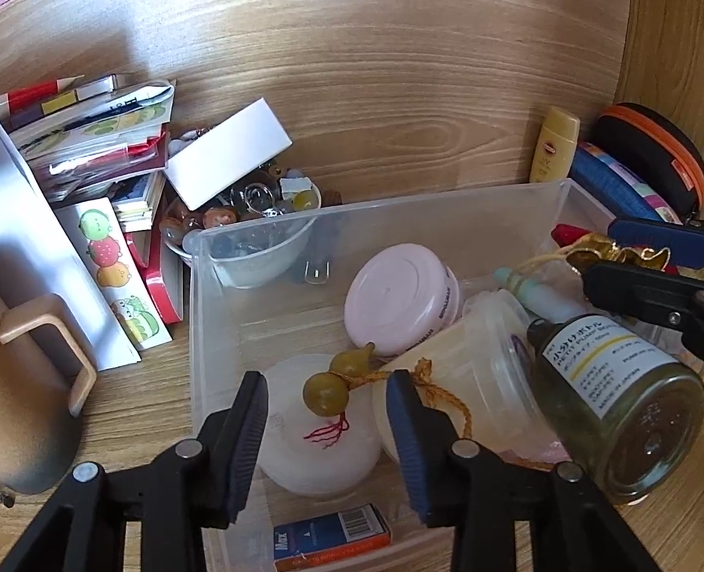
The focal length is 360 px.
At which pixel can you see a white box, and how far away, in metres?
(230, 153), 0.183 metres

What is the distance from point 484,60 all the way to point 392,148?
126 millimetres

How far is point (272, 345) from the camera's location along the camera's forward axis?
0.695 feet

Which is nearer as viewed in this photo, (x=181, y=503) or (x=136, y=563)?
(x=181, y=503)

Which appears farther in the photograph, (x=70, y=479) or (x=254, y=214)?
(x=254, y=214)

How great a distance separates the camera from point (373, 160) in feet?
0.985

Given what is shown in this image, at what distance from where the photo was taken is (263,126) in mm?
182

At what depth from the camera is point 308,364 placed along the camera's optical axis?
164 mm

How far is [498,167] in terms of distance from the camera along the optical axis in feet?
1.159

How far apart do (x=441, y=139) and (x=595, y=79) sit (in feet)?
0.784

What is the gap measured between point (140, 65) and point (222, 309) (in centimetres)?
18.1

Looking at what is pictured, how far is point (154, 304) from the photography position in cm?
18.8

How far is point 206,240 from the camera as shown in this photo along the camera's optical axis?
6.70 inches

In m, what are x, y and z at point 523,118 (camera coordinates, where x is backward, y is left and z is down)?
(-0.320, -0.184, -0.176)

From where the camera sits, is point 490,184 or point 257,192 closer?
point 257,192

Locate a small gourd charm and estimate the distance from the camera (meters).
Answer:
(329, 392), 0.139 meters

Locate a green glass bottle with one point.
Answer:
[621,410]

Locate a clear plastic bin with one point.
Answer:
(206, 334)

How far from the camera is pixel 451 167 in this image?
0.333m

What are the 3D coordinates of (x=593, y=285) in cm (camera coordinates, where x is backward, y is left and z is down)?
(-11.1, -8.9, -0.1)

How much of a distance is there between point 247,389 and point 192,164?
13.7cm

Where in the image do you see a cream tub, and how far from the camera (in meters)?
(467, 377), 0.113 meters

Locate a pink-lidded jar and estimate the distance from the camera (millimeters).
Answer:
[396, 302], 173 millimeters
